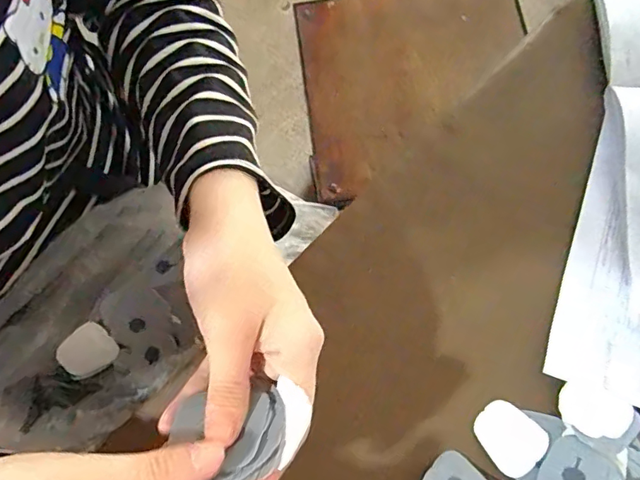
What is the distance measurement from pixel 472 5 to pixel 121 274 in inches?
21.20

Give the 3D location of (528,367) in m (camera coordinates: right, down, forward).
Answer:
(0.127, 0.078, 0.295)

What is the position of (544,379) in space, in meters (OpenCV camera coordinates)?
(0.135, 0.084, 0.291)

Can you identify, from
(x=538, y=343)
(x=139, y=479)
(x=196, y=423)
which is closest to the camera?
(x=139, y=479)

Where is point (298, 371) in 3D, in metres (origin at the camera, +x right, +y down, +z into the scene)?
(-0.010, 0.062, 0.231)

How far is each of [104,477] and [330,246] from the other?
0.182m

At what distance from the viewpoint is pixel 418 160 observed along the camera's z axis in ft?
1.148

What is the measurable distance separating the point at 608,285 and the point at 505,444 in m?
0.119

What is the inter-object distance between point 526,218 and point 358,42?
405 millimetres

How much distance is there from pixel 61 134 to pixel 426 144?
0.237 m

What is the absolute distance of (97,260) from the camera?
0.367 m

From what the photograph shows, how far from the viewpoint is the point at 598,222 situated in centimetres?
31.6

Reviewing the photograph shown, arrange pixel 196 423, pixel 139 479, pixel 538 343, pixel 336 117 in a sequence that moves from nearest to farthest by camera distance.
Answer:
pixel 139 479 < pixel 196 423 < pixel 538 343 < pixel 336 117

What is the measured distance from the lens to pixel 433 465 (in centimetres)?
28.1

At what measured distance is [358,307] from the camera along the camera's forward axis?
318 mm

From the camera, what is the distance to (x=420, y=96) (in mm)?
603

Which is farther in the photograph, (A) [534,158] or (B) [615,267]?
(A) [534,158]

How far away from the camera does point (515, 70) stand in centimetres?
36.4

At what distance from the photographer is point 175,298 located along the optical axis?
381mm

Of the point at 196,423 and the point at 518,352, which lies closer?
the point at 196,423

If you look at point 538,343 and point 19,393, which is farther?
point 19,393

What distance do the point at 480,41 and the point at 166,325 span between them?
1.667ft

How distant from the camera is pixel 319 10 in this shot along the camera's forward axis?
666 mm
